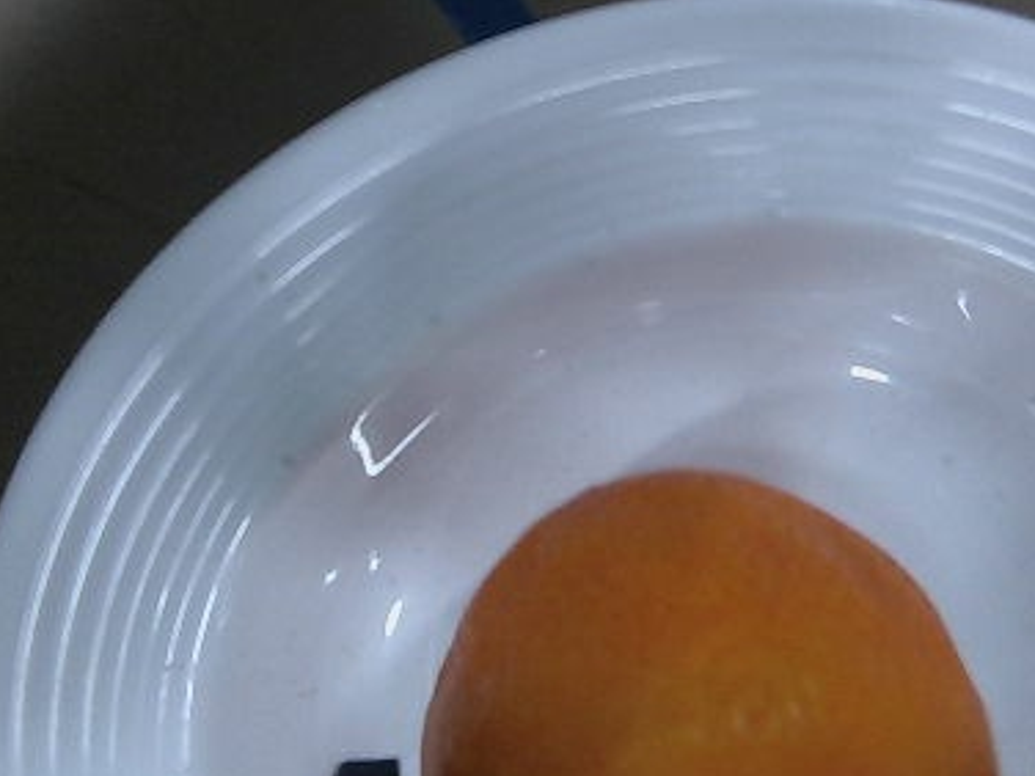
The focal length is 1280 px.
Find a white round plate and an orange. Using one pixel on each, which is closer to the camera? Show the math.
White round plate: pixel (909, 260), depth ≈ 17.7 cm
Orange: pixel (711, 769), depth ≈ 12.7 cm
Compare the depths: 12.7 < 17.7
Closer: orange
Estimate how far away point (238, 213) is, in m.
0.159
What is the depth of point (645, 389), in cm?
19.0
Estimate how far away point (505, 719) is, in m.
0.138
